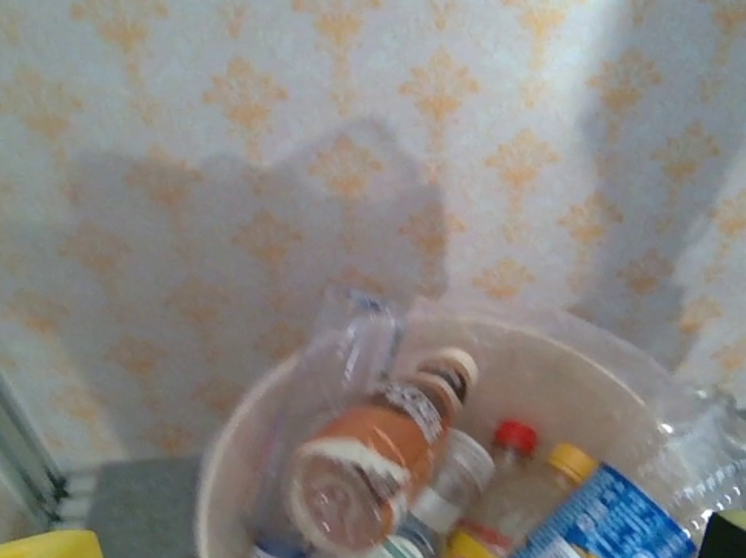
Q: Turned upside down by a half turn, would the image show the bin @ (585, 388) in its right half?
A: no
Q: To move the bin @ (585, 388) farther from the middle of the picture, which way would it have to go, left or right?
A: right
